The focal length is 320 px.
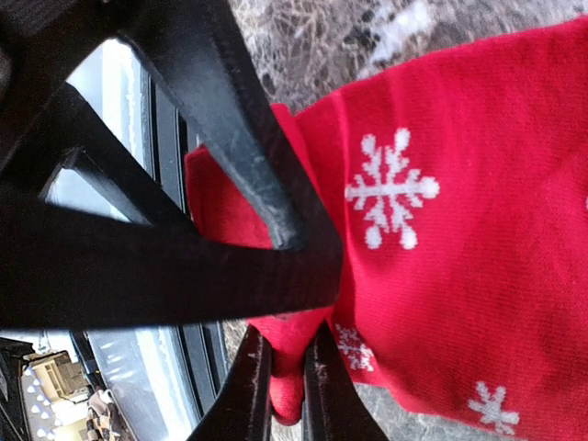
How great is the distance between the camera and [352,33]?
0.068 m

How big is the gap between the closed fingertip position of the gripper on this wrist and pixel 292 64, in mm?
75

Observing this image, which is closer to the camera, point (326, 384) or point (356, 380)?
point (326, 384)

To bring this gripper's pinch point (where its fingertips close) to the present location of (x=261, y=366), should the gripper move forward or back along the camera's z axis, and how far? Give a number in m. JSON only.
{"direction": "back", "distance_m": 0.021}

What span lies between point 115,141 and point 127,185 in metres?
0.012

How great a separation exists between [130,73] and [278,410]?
178 millimetres

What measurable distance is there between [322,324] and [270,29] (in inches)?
3.38

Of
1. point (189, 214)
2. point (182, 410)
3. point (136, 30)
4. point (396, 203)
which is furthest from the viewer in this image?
point (182, 410)

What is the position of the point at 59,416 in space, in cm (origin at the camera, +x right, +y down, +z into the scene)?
(-332.7, 288.3, 319.8)

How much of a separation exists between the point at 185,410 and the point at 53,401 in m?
5.386

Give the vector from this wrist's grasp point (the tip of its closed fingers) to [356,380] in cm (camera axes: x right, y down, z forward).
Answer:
(2.0, 1.6, 0.1)

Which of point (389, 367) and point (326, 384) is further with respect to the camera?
point (389, 367)

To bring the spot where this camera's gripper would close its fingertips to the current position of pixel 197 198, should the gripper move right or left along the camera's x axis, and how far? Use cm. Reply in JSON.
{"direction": "left", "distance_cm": 2.3}

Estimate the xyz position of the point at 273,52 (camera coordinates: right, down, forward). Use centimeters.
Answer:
(-0.3, -5.1, 8.7)

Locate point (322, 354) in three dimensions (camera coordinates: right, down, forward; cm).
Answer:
(0.8, 2.7, 6.0)

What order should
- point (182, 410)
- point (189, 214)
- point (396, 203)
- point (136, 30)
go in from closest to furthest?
1. point (136, 30)
2. point (396, 203)
3. point (189, 214)
4. point (182, 410)

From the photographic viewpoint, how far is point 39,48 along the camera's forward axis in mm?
22

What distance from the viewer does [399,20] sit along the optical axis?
6.0cm

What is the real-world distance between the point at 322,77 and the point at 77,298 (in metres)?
0.076

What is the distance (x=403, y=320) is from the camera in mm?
66

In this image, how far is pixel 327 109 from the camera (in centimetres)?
7.2

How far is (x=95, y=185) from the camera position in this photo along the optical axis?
72 millimetres

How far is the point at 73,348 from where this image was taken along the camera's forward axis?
70.4 centimetres

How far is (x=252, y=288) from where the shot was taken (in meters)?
0.043

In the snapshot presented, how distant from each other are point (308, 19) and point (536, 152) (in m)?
0.067

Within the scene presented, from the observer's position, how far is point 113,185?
0.070 metres
